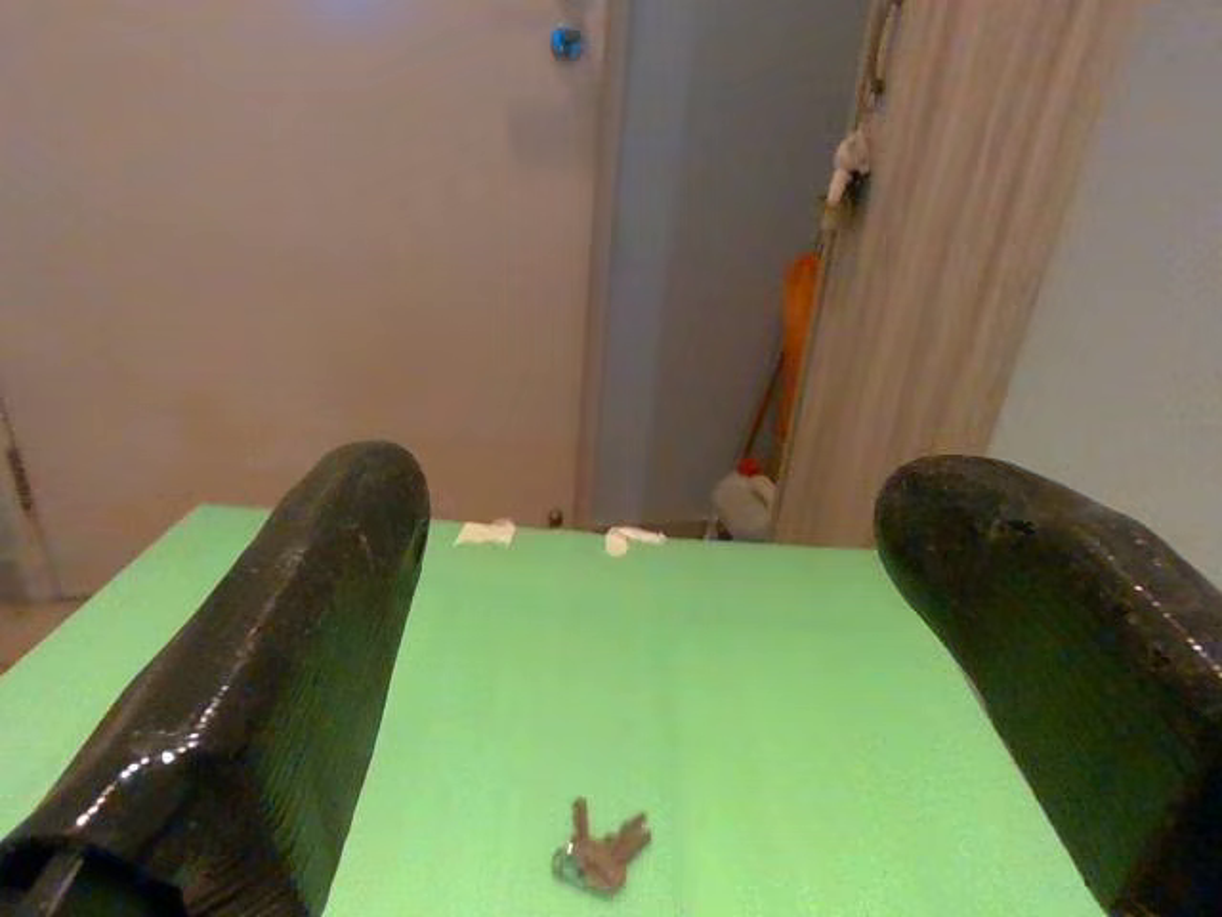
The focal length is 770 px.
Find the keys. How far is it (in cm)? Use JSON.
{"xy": [602, 853], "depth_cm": 34.2}
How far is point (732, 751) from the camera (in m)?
0.41
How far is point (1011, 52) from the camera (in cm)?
60.8
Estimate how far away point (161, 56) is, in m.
0.86
